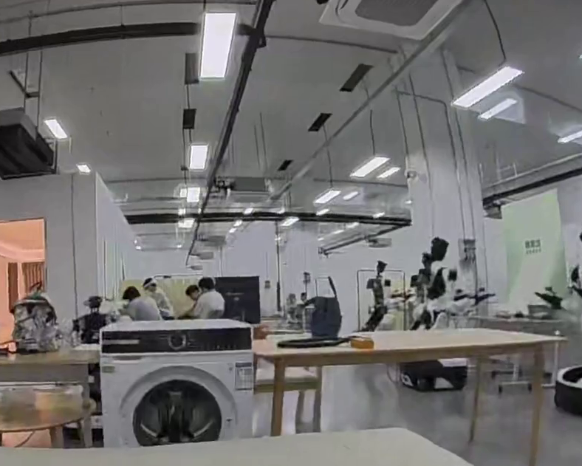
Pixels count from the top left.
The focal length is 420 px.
Between the spot at <161, 61> and the spot at <248, 63>, the one that comes first in depth is the spot at <248, 63>.
The distance of the spot at <248, 63> from the spot at <123, 118> is about 5.0 m.
The distance of the spot at <167, 77> from the spot at <334, 236> is about 4.6 m.
The depth of the spot at <180, 186> is 9.2 m.
